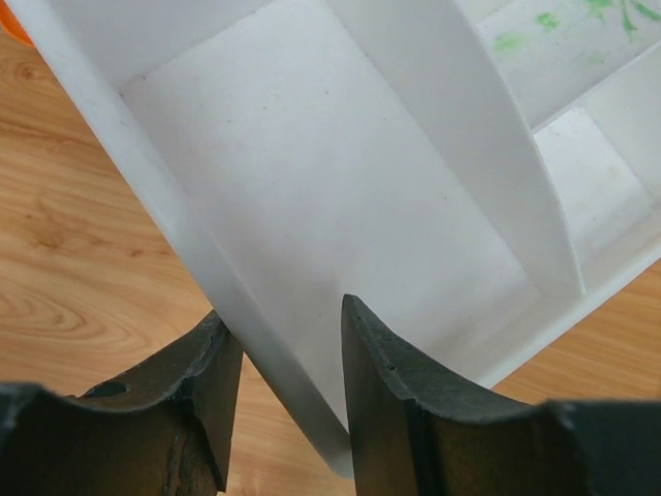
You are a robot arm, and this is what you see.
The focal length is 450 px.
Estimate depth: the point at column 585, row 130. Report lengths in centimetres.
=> Approximately 22.1 centimetres.
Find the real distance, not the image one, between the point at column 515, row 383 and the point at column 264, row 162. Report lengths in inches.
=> Approximately 12.0 inches.
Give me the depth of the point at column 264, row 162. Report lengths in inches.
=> Approximately 7.1 inches.
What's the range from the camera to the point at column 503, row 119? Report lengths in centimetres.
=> Approximately 16.4 centimetres.
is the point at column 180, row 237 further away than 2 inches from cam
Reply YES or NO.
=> YES.
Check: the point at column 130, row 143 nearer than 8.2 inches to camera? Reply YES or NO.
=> YES.
